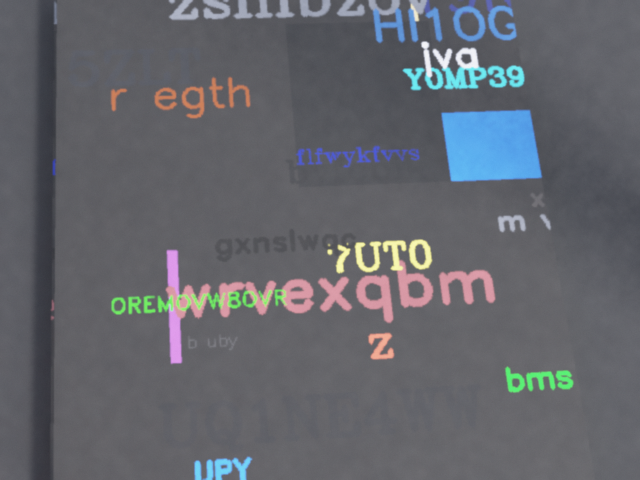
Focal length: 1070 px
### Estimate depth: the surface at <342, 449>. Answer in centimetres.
31.5 centimeters, roughly.

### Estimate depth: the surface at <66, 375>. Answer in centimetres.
31.6 centimeters, roughly.

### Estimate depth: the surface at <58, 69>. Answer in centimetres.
35.4 centimeters, roughly.

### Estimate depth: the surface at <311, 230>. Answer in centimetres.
34.0 centimeters, roughly.

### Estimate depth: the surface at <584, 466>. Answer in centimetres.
31.9 centimeters, roughly.

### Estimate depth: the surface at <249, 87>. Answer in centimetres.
35.8 centimeters, roughly.

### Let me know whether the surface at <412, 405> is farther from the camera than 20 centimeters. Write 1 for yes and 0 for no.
1

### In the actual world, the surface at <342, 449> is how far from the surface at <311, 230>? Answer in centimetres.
7.0 centimeters

